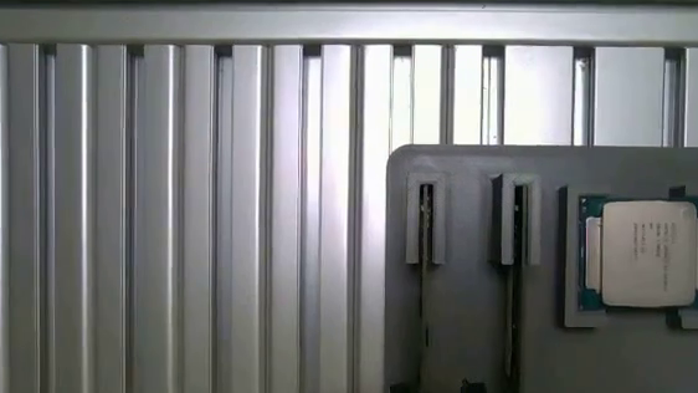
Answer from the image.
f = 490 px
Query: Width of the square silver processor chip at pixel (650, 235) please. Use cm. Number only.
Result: 4
